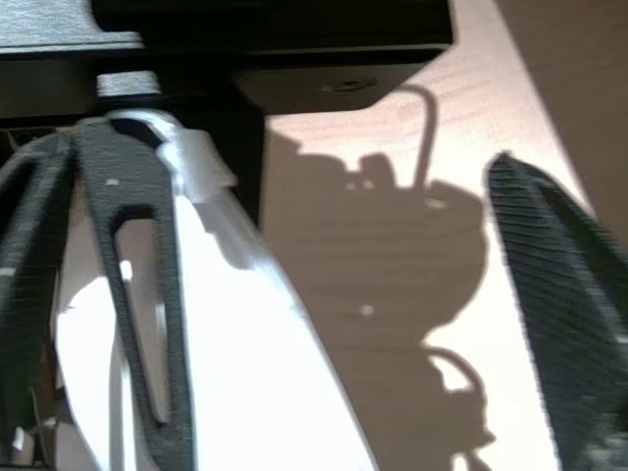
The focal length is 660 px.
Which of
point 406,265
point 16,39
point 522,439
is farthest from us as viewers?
point 406,265

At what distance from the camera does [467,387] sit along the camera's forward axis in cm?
30.3

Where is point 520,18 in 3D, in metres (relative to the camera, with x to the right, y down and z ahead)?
(0.128, -0.138, 0.426)

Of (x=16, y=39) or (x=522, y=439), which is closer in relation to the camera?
(x=16, y=39)

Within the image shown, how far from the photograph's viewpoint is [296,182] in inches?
15.07

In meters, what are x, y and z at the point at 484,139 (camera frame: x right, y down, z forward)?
(0.093, -0.055, 0.379)

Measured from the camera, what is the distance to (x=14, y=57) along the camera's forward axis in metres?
0.125

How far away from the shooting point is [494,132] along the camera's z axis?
381 mm

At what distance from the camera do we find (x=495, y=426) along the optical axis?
11.46 inches

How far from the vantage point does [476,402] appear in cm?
29.9

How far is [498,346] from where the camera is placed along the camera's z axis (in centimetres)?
31.2

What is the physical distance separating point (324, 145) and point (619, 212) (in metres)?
0.157

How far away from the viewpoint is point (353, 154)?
1.270 ft

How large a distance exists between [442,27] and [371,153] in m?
0.236

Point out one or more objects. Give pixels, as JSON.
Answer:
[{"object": "bag", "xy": [248, 387]}, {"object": "slider", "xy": [199, 162]}]

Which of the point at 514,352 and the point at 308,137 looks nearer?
the point at 514,352

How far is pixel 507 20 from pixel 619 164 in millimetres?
126
